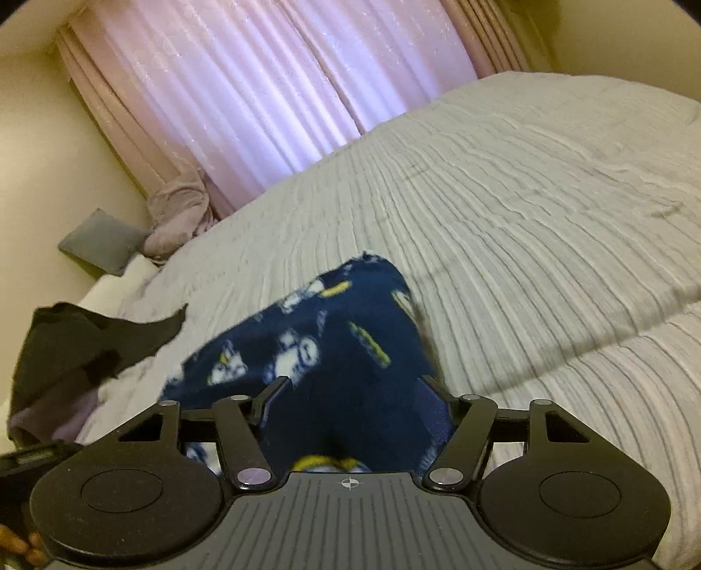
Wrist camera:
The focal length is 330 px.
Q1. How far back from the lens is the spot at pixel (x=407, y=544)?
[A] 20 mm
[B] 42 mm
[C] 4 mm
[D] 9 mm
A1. [B]

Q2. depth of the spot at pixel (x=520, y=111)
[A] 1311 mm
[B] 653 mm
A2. [B]

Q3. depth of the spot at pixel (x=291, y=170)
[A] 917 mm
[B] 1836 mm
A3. [B]

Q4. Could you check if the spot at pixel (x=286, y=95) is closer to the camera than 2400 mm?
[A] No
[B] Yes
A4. [B]

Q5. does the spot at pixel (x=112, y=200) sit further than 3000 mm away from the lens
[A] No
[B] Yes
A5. [A]

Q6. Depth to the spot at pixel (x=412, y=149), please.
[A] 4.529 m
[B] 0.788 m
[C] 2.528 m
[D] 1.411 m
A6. [B]

